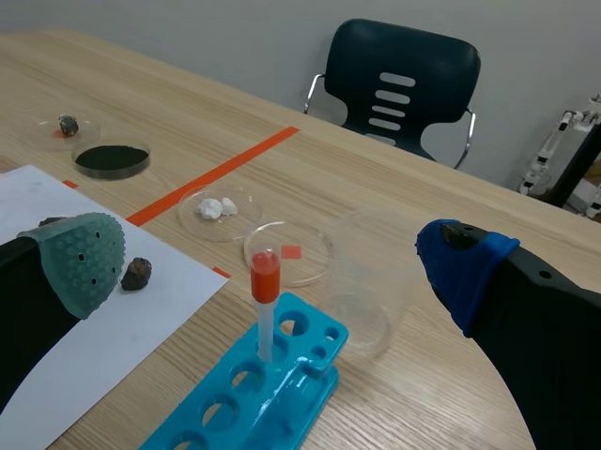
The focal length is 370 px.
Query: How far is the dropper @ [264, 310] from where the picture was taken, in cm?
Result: 16.2 centimeters
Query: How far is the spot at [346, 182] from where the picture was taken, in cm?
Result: 50.0 centimeters
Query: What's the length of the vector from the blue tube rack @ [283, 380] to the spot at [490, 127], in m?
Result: 1.483 meters
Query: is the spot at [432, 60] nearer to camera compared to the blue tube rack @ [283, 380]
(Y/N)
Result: N
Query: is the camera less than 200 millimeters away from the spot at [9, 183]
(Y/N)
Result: N
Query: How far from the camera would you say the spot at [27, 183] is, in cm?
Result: 39.9 centimeters
